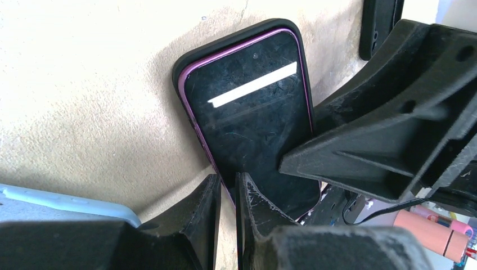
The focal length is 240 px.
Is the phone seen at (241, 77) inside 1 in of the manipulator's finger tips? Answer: No
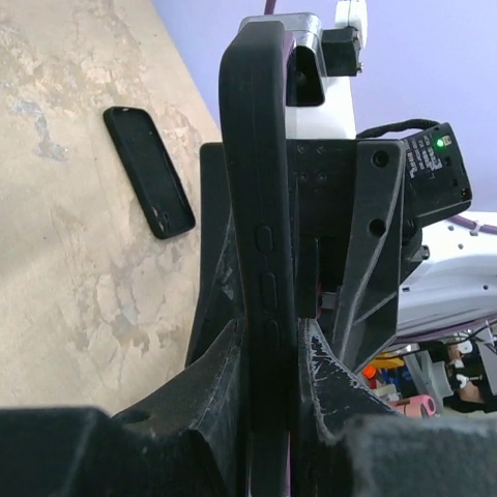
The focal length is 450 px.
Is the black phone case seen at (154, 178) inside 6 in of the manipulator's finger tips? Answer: No
